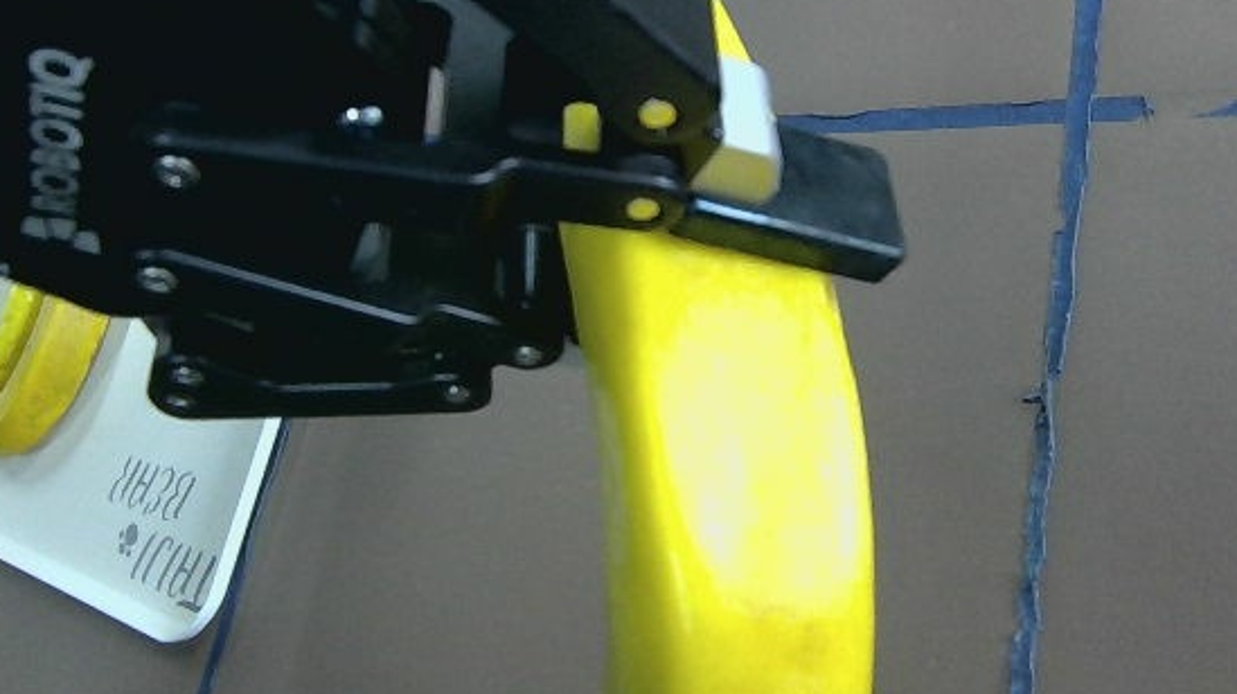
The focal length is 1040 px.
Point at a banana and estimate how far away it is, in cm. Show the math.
Pixel: (46, 381)
Edges: (15, 367), (70, 403)
Size in the image = √((70 − 15)² + (403 − 367)²) = 66 px
Actual size ≈ 4.1 cm
Distance = focal length × actual size / size in the image = 1040 × 4.1 / 66 = 64.6 cm
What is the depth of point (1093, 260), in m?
0.370
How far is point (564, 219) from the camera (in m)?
0.166
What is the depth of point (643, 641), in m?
0.156
